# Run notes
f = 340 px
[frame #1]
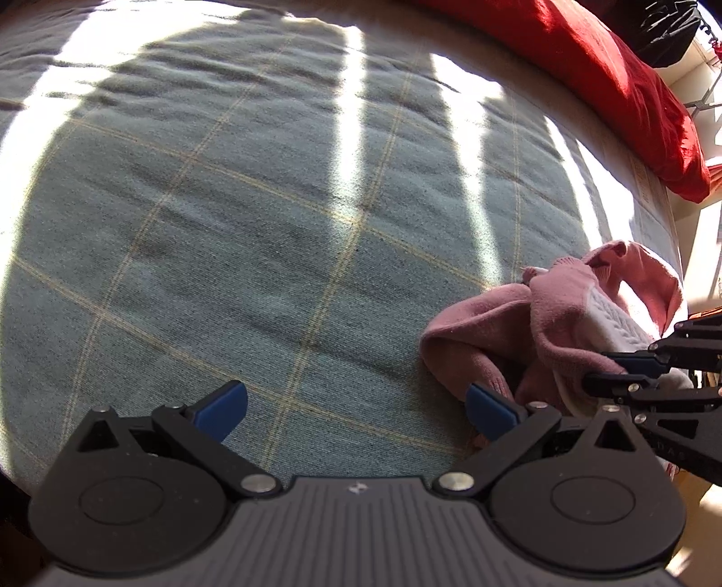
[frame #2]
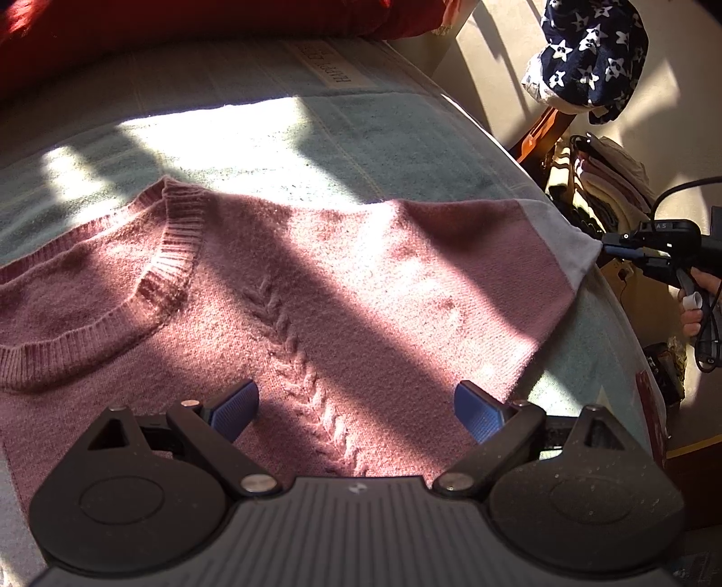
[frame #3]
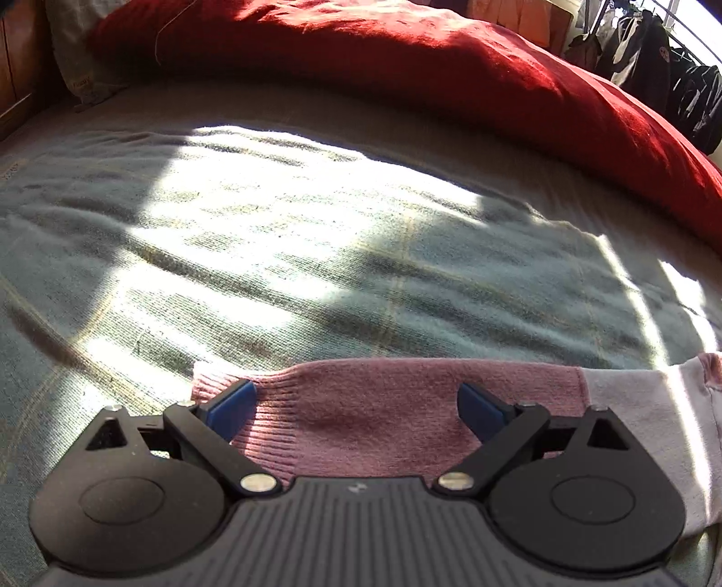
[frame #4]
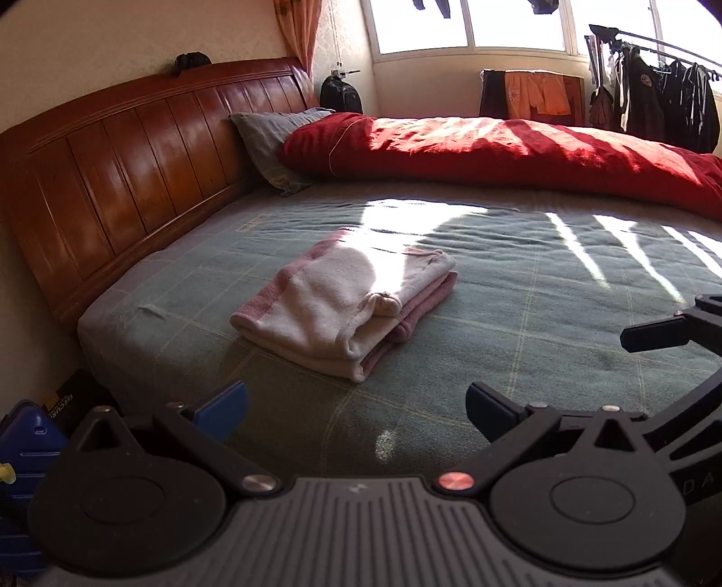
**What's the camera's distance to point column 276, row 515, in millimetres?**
47 mm

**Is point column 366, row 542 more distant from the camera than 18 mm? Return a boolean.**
true

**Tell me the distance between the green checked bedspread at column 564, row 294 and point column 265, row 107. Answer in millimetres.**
1308 mm

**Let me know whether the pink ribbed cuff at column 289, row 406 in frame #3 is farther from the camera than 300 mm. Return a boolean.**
false

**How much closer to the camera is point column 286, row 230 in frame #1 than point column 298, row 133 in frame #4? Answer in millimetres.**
843 mm

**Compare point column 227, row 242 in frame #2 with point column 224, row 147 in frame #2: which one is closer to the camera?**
point column 227, row 242 in frame #2

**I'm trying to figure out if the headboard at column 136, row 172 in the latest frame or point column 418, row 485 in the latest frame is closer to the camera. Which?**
point column 418, row 485 in the latest frame

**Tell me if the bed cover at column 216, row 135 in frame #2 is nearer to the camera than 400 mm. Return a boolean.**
true

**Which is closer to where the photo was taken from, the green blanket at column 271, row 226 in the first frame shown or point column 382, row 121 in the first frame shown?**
the green blanket at column 271, row 226 in the first frame shown

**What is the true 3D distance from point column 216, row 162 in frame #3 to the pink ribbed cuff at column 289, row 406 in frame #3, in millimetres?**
227 mm

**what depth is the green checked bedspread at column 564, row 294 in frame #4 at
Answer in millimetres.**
416 mm

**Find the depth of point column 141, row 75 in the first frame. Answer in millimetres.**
251 mm

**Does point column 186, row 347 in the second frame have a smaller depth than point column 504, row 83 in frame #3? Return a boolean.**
true

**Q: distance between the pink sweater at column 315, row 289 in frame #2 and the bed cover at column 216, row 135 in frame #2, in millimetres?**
166 mm

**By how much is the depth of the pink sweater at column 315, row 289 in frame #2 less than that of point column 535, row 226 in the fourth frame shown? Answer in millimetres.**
414 mm

